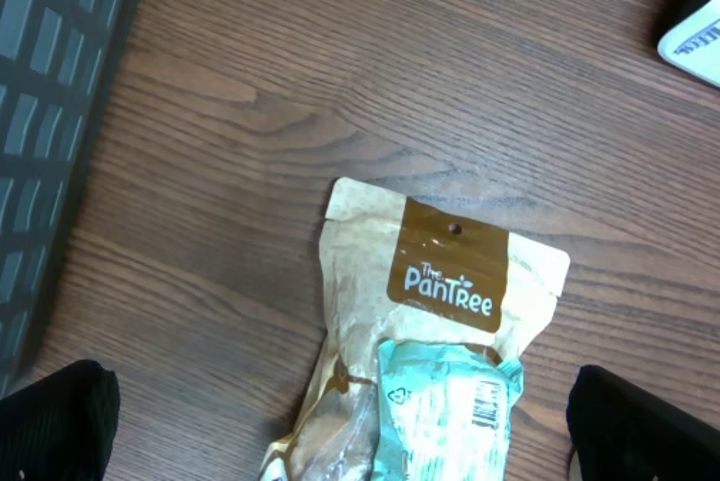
* **left-right and up-down from the tool axis to the barcode located at <485, 414>:** right: 8 cm, down: 12 cm
* **L/R of the brown snack bag located at <438, 280> w.r.t. gripper:** right
* **the brown snack bag located at <438, 280> depth along approach from the jaw tips:** 15 cm
* **the barcode located at <485, 414> depth (from camera):** 24 cm
